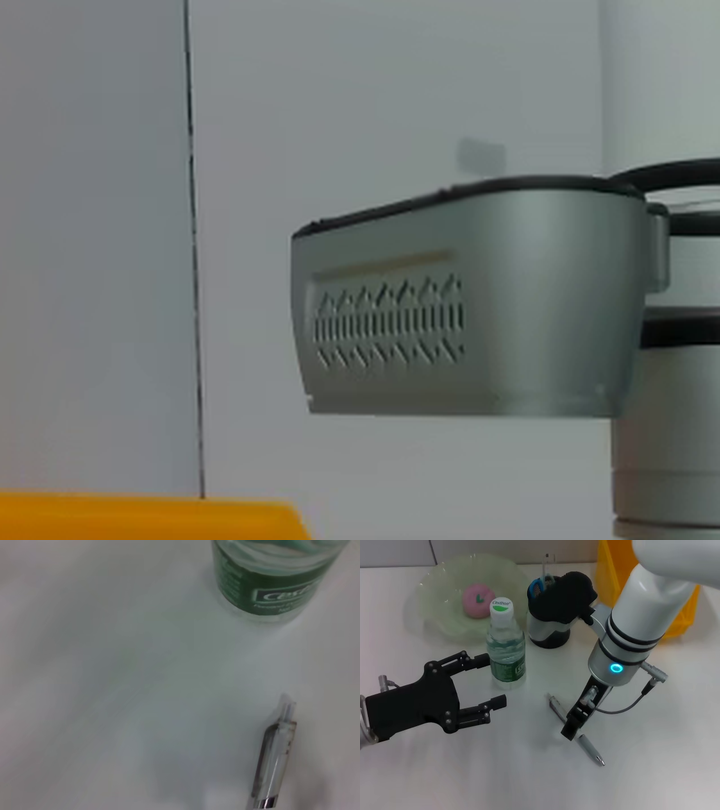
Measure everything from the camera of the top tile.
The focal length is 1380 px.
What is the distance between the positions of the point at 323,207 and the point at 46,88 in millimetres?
205

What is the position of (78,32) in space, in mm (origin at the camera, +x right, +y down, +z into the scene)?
(-163, -137, 798)

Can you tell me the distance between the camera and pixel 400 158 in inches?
34.58

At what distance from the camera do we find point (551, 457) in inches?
34.28

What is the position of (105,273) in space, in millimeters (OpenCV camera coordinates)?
(-152, 2, 828)

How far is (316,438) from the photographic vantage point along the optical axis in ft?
2.983

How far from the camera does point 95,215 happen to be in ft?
2.680

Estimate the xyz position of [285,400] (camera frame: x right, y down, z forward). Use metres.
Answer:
(-0.049, 0.086, 0.912)

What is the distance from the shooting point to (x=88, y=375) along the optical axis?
809 millimetres

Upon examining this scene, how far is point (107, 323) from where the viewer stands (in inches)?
32.59

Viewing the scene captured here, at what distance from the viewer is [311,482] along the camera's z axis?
0.912 m

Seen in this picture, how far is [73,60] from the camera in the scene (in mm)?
796

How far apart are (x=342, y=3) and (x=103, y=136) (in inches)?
6.96

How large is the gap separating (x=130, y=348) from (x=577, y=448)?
0.284 m

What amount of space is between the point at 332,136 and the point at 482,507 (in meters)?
0.256

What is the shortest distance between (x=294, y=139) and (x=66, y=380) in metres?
0.220

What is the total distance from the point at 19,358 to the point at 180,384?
18.1cm

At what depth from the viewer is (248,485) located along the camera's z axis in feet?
3.030
